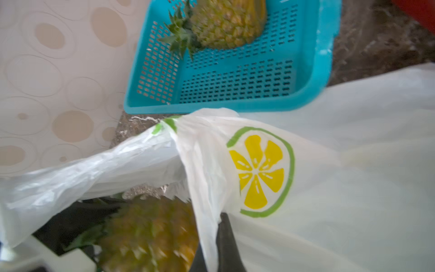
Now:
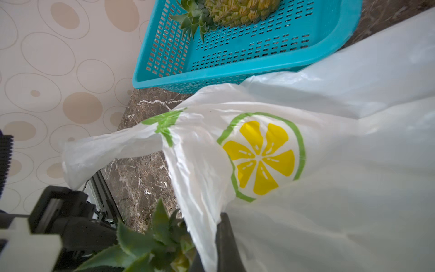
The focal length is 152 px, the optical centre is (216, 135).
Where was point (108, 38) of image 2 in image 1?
[96, 54]
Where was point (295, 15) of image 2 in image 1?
[278, 41]
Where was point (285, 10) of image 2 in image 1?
[269, 35]
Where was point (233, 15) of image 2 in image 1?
[220, 41]
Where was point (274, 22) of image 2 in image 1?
[260, 45]
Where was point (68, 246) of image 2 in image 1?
moved
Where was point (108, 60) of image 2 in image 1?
[97, 76]
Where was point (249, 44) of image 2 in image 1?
[237, 65]
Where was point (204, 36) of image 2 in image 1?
[192, 54]
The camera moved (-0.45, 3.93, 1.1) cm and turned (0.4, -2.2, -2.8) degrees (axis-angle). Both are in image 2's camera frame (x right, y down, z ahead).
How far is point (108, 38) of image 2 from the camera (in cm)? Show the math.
Match in image 1: (96, 54)
Lens distortion: small, but non-square pixels can throw off triangulation
Depth: about 51.2 cm
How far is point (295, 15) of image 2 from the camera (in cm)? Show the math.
Match in image 1: (278, 41)
Lens distortion: small, but non-square pixels can throw off triangulation
Depth: about 25.4 cm
